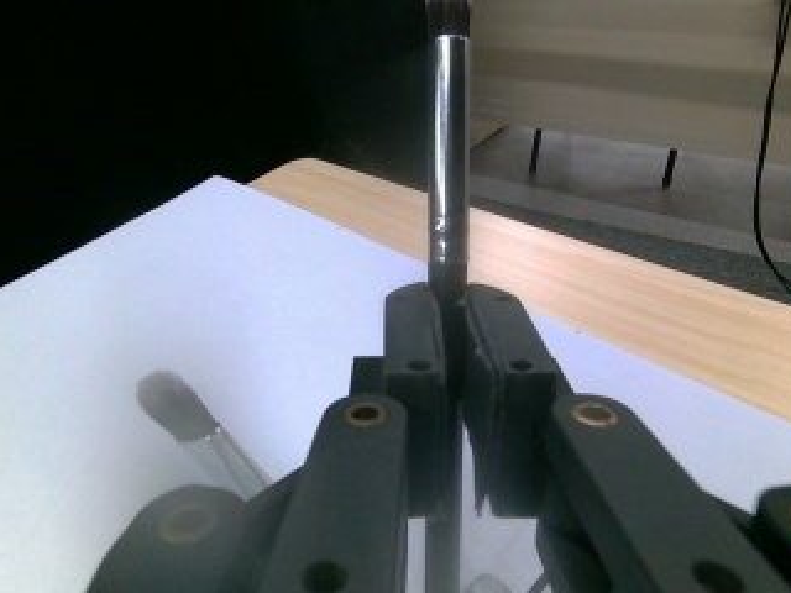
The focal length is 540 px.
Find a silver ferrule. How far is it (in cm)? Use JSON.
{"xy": [448, 166], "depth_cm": 8.4}
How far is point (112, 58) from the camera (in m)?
0.70
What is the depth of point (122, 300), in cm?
38.3
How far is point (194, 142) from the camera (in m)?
0.82
